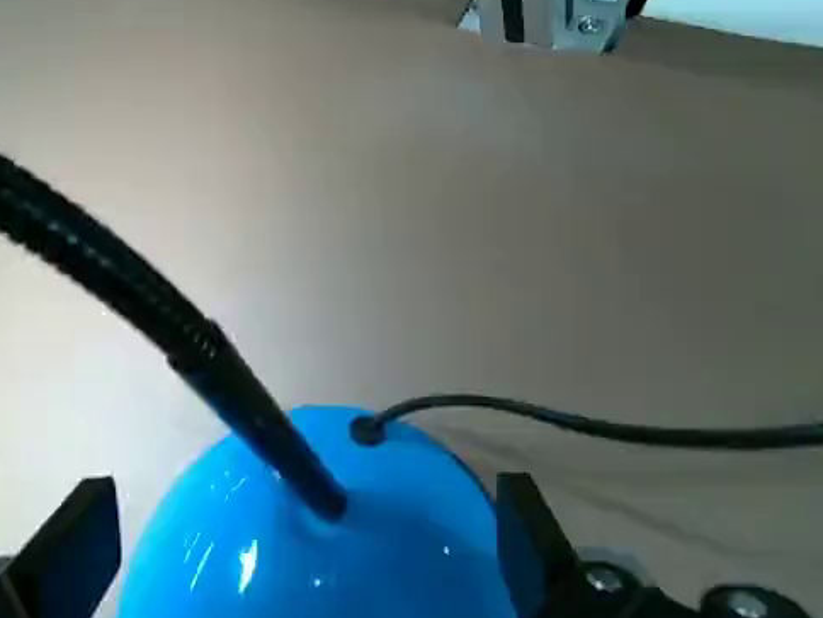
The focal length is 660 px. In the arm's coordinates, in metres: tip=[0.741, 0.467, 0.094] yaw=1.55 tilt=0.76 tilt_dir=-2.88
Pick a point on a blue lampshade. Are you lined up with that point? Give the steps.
Blue lampshade: at (235, 574)
Spot straight below the gripper: (313, 480)
Gap right in the image ≈ -0.046 m
Gap up in the image ≈ -0.010 m
Image right, in the arm's axes = (cos(yaw), sin(yaw)) = (cos(1.55), sin(1.55)) = (0.021, 1.000)
Image up, in the arm's axes = (-sin(yaw), cos(yaw)) = (-1.000, 0.021)
Move = gap right · image right + gap up · image up = -0.046 · (0.021, 1.000) + (-0.010) · (-1.000, 0.021) = (0.009, -0.046) m
New position = tip + move = (0.741, 0.467) + (0.009, -0.046) = (0.750, 0.421) m
Distance to move = √(0.009² + (-0.046)²) = 0.047 m
Lined up (within 0.02 m)? 0.047 ≥ 0.02, so no
